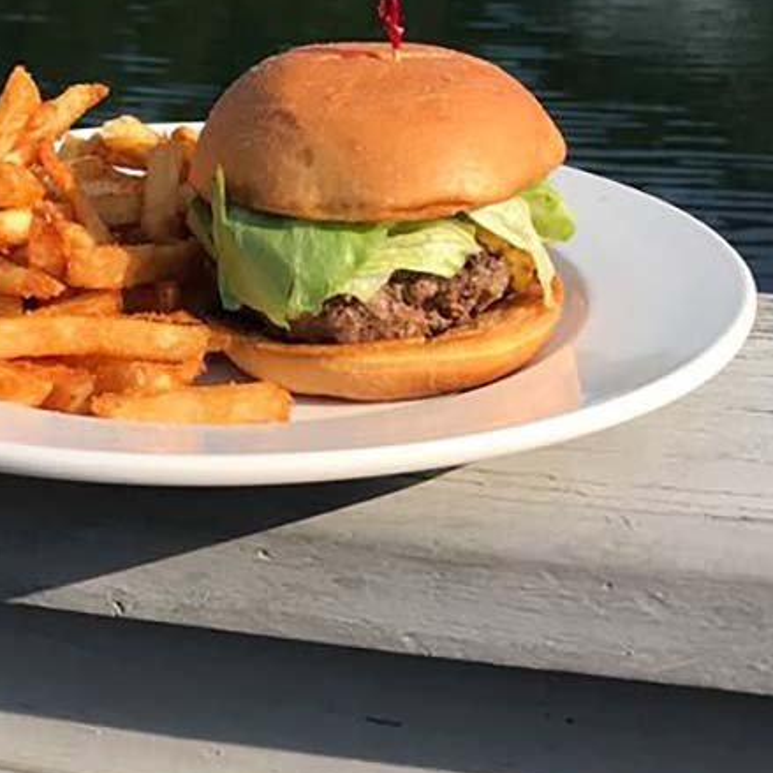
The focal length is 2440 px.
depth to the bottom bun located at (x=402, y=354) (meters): 0.671
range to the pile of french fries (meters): 0.724
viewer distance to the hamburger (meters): 0.700
